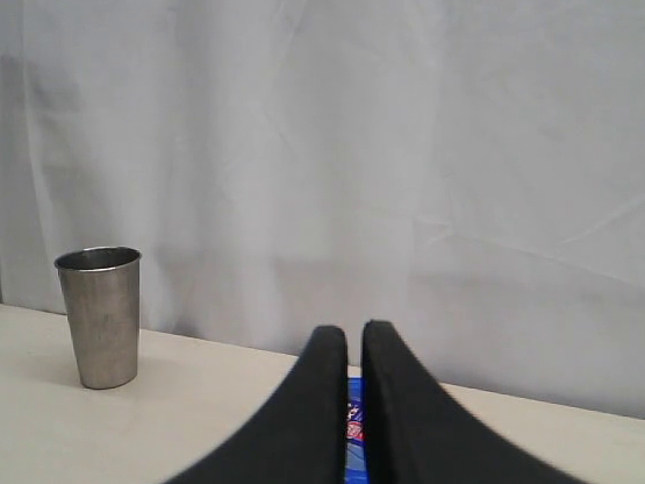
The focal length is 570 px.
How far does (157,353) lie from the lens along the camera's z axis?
2.536 ft

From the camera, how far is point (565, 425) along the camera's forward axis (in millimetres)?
617

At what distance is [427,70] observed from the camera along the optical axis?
62.5cm

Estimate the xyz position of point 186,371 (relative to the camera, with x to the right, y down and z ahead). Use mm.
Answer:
(-170, 162, 724)

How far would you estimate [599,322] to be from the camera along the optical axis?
0.63 meters

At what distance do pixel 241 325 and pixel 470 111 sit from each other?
42.0 centimetres

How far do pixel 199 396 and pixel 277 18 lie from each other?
0.45 meters

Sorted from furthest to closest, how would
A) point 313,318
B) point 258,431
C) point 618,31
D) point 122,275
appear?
point 313,318
point 122,275
point 618,31
point 258,431

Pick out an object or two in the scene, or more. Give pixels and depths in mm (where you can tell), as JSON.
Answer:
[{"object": "blue lid", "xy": [355, 422]}, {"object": "steel cup", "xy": [101, 315], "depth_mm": 653}]

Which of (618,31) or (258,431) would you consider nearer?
(258,431)

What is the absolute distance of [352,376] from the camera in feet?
2.35

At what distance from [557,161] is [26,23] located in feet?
2.34

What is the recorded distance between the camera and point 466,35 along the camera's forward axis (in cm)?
60.2

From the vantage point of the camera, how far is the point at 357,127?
0.67 m

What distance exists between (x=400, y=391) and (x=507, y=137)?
576 mm

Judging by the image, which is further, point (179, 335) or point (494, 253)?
point (179, 335)

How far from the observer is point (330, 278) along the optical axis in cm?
73.6

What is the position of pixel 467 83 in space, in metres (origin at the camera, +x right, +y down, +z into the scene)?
(0.156, -0.171, 0.614)
